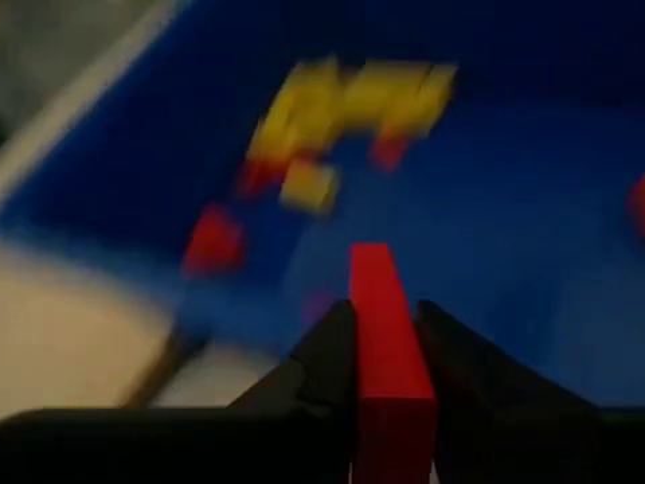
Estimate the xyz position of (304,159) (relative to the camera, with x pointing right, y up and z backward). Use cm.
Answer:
(-2.2, 10.6, -56.4)

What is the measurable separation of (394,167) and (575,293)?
25.1 centimetres

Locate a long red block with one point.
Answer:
(383, 352)

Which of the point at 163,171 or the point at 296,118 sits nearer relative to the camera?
the point at 163,171

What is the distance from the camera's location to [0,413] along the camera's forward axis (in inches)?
22.00

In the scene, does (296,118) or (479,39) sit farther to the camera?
(296,118)

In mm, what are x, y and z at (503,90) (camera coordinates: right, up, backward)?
(212, 177, -498)

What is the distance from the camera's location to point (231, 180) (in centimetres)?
56.5

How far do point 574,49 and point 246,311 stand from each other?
0.417 m

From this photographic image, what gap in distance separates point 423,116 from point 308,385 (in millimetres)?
513

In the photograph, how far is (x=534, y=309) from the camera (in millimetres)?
384

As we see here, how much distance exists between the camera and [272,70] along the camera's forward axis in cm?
59.9

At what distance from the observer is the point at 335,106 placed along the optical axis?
1.888 feet

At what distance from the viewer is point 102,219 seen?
41.7cm

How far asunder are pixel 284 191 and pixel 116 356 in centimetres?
28.9

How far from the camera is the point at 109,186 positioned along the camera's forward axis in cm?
41.9

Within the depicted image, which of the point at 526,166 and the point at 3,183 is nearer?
the point at 526,166

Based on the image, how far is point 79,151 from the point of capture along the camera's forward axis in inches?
15.40
